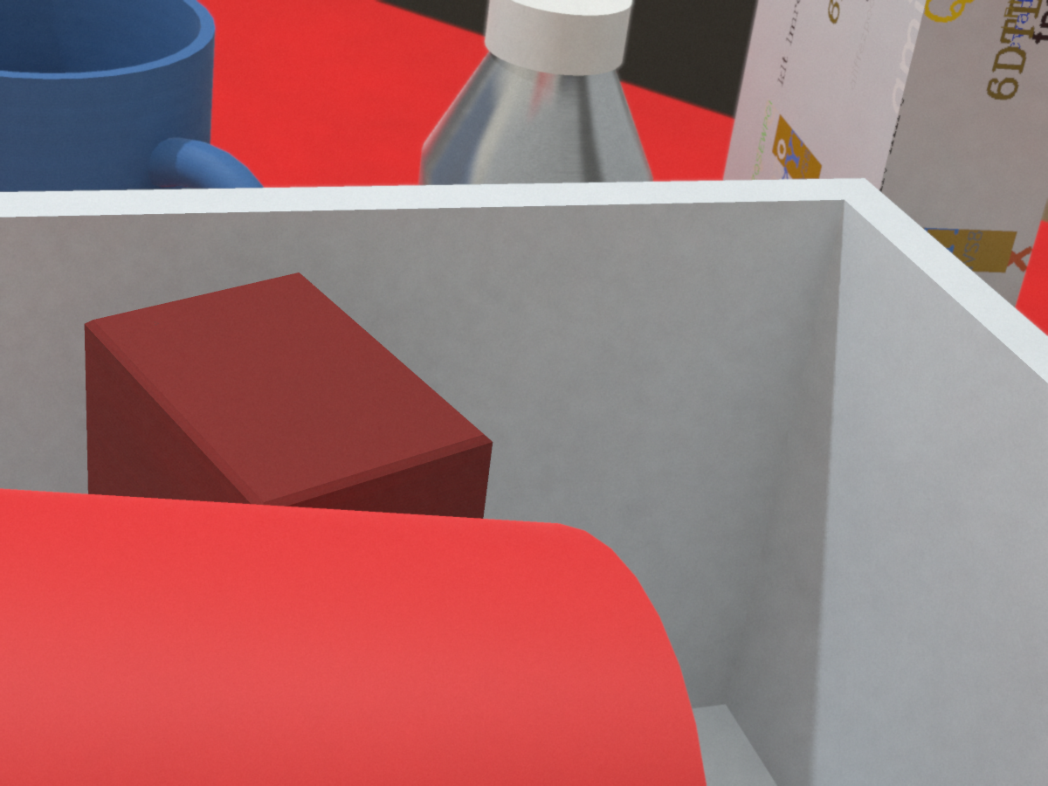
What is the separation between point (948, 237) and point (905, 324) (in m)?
0.073

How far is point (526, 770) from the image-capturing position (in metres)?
0.154

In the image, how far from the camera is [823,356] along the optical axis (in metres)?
0.329

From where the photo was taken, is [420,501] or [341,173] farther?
[341,173]

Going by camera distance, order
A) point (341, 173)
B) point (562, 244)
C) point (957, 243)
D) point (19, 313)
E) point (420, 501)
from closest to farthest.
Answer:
point (420, 501)
point (19, 313)
point (562, 244)
point (957, 243)
point (341, 173)

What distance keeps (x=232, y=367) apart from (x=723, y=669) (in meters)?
0.168

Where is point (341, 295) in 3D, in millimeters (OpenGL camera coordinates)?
(-30, 16, -296)

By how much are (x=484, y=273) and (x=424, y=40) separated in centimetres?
44.7

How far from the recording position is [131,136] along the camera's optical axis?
35.9 cm

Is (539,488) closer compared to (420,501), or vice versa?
(420,501)

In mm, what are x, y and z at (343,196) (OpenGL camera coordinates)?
(-30, 32, -292)

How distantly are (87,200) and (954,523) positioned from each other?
149 mm

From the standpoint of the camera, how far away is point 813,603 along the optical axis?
0.338m

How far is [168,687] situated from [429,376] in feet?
0.552

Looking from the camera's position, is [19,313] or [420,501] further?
[19,313]

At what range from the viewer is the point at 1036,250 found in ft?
2.037

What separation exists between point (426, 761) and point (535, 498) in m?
0.182

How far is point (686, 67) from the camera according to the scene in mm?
3023

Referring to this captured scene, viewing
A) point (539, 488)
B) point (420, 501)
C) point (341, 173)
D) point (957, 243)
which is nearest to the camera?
point (420, 501)

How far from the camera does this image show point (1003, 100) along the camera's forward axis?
35.5 centimetres

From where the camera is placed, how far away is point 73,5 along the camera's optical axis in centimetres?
40.9

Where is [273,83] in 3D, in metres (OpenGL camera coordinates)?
(-0.094, 0.116, -0.667)

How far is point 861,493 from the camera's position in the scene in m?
0.319
